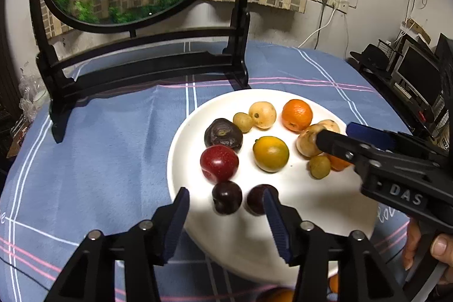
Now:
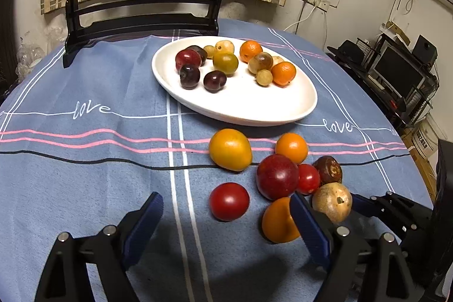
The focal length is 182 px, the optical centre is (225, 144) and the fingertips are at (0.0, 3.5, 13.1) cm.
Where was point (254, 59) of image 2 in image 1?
[306, 139]
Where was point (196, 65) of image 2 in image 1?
[234, 178]
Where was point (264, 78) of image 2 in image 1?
[321, 170]
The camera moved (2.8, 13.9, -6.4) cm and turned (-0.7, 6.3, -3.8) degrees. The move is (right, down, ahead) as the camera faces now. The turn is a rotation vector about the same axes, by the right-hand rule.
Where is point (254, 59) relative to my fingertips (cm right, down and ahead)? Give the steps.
Same point in image 1: (306, 139)
Lens distortion: too large to triangulate
Depth: about 27.0 cm
Right of the camera: about 4.7 cm
Down from the camera: about -13.9 cm
From the fingertips = (right, down, depth) - fingertips = (4.7, -13.9, 27.0) - (0.0, 3.5, 13.1) = (4.7, -17.4, 13.9) cm
Between the fingers? no
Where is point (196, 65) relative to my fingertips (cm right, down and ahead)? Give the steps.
Same point in image 1: (234, 178)
Lens distortion: small
Corrected for the turn = (234, 178) rotated by (0.7, -6.3, 3.8) degrees = (212, 176)
Shift in y = 176 - 65 = 111 px
Pixels from centre = 176 - 144 = 32 px
Depth = (focal length * move down - pixels from centre * move ahead) / shift = (182 * 13.9 - 32 * (-6.4)) / 111 = (2529.8 - (-204.8)) / 111 = 2734.6 / 111 = 24.6 cm
Right of the camera: about -4.2 cm
Down from the camera: about -11.6 cm
From the fingertips = (right, down, depth) - fingertips = (-4.2, -11.6, 24.6) - (0.0, 3.5, 13.1) = (-4.2, -15.1, 11.5) cm
Between the fingers? no
